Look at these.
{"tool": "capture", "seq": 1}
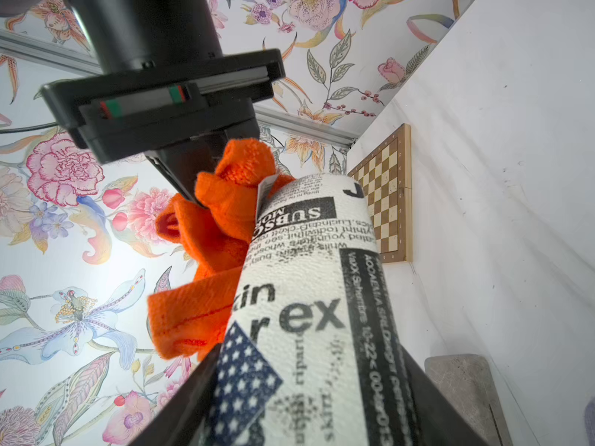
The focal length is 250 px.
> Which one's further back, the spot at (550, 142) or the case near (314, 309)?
spot at (550, 142)
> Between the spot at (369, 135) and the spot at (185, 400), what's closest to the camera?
spot at (185, 400)
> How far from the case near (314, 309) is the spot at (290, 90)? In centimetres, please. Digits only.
68.2
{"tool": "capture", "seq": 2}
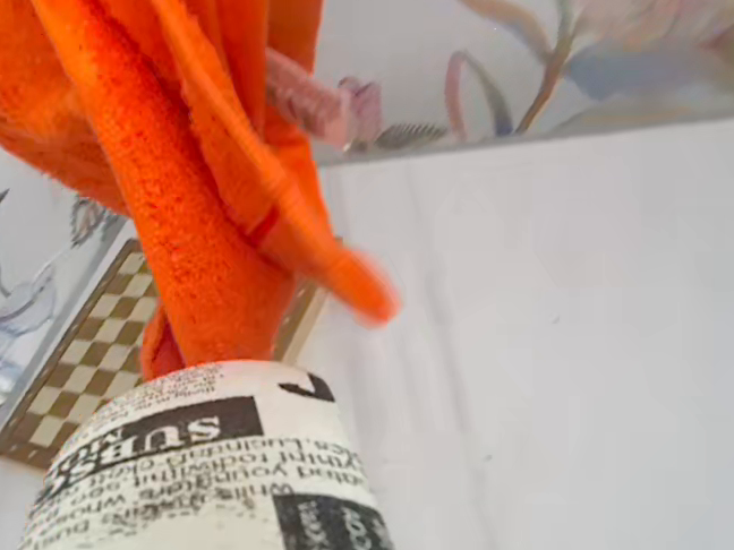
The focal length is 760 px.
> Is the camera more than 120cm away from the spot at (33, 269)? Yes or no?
No
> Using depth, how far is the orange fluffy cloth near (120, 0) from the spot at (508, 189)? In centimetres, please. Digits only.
48.4
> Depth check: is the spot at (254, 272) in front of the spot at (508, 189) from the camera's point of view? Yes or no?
Yes
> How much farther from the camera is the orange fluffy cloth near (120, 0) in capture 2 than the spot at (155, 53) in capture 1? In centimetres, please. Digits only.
3.1
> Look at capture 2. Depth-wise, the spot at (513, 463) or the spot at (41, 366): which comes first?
spot at (513, 463)
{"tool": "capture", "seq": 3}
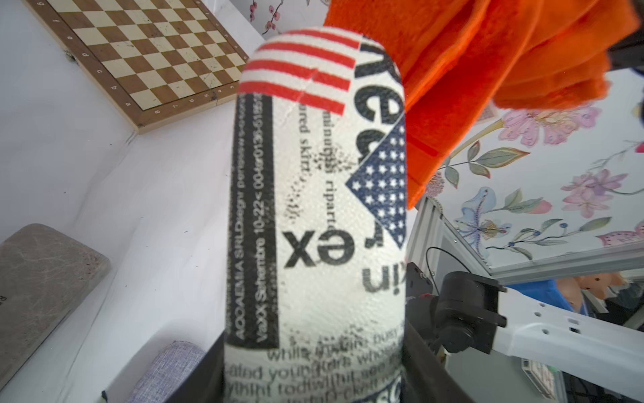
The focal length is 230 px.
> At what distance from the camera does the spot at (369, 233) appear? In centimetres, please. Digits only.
6.5
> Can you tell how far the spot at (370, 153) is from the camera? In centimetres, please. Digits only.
6.7
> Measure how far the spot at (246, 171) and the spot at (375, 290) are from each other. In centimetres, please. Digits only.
4.8
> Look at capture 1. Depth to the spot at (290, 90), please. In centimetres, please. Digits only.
65.5
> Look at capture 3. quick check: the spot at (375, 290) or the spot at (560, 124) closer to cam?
spot at (375, 290)
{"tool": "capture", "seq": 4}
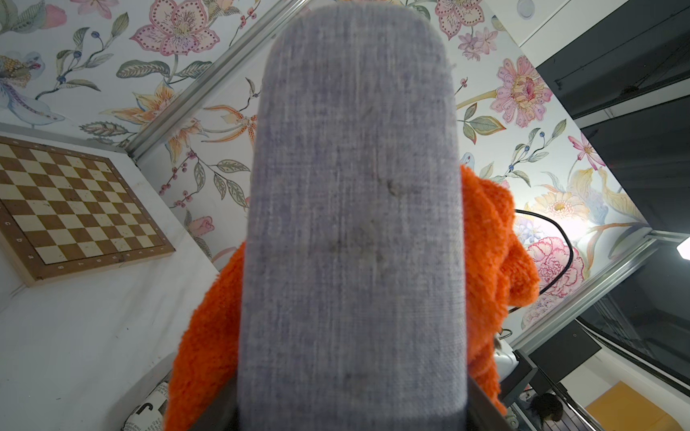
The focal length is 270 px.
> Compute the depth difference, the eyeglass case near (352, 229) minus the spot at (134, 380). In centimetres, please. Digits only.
-30.3
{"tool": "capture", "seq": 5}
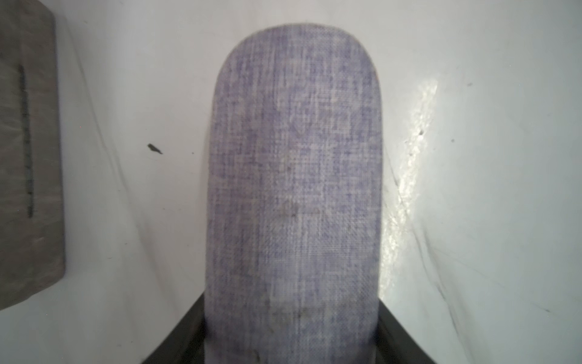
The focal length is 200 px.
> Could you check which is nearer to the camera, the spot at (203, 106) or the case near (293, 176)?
case near (293, 176)
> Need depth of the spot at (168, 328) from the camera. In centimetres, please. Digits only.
12.1
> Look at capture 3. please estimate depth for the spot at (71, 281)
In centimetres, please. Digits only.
18.8
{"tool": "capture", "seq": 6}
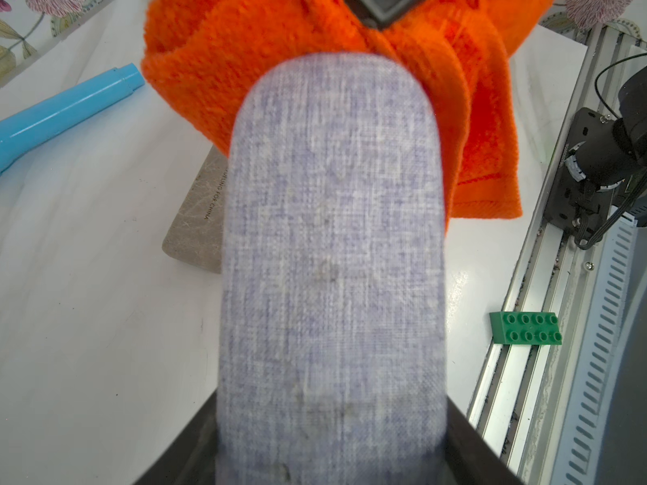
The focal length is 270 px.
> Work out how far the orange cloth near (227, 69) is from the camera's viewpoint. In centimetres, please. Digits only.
7.8
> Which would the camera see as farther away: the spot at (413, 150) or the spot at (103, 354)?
spot at (103, 354)
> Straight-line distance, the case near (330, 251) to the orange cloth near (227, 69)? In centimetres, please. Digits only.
5.8
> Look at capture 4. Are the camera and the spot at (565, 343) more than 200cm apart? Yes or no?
No
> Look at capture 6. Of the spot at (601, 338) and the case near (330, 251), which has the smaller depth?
case near (330, 251)
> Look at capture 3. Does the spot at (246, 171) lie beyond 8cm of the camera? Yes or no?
No
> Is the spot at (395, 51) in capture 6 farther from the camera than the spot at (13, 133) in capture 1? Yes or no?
No
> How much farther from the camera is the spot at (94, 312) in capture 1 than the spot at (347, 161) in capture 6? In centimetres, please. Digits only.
48.3
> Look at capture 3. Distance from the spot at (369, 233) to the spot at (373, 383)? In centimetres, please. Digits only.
4.0
